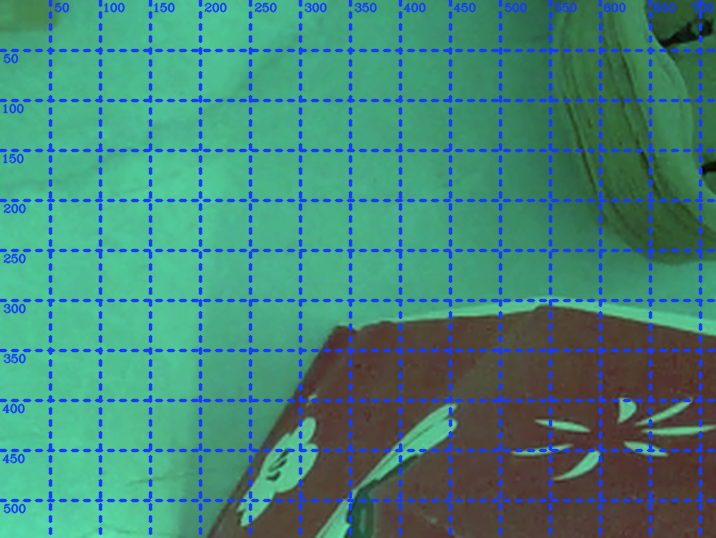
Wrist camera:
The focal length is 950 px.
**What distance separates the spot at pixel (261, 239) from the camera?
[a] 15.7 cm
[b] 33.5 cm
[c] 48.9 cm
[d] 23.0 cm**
[b] 33.5 cm

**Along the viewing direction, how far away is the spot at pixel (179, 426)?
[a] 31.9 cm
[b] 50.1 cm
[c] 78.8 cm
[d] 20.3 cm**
[a] 31.9 cm

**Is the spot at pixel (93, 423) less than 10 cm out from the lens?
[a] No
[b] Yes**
[a] No

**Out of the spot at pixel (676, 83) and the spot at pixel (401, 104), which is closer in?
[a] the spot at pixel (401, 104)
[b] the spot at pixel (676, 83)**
[b] the spot at pixel (676, 83)

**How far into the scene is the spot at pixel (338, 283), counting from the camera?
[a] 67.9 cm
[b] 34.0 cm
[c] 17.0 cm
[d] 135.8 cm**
[b] 34.0 cm

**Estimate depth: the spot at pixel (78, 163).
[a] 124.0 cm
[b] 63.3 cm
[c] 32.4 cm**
[c] 32.4 cm

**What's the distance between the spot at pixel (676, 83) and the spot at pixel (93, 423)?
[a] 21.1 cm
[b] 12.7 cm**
[a] 21.1 cm

